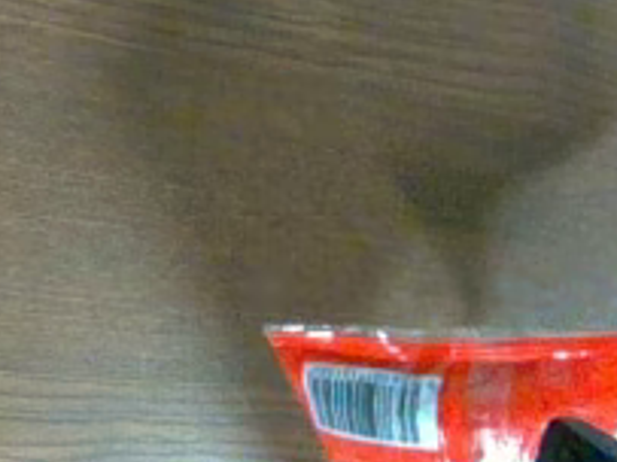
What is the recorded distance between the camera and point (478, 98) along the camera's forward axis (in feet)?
1.426

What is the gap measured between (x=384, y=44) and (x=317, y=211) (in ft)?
0.241

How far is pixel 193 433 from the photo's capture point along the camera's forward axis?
1.351 feet

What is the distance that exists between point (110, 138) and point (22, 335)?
0.086 meters

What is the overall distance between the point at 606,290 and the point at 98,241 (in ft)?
0.717

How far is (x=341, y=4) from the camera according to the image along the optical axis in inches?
16.12

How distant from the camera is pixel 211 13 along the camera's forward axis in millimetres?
392

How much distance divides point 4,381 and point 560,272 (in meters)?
0.237

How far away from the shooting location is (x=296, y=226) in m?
0.415

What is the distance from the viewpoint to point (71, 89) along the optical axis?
0.376m

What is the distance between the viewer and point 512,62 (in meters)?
0.438

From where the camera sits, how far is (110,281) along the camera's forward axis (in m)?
0.392

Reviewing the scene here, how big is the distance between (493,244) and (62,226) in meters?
0.181

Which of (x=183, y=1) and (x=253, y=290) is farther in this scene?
(x=253, y=290)

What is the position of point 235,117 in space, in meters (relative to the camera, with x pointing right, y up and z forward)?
(-0.030, 0.046, 0.401)

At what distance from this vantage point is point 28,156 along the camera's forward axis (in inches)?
14.73

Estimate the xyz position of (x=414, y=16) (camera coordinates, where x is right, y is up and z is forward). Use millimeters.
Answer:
(42, 88, 421)

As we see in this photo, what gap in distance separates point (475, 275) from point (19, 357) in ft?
0.631

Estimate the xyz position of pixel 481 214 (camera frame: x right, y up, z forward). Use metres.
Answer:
(0.068, 0.008, 0.442)
